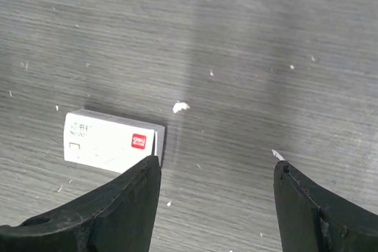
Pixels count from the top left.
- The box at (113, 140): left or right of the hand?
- Hmm, left.
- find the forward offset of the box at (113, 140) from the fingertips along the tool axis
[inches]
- I'd say 1.2 in.
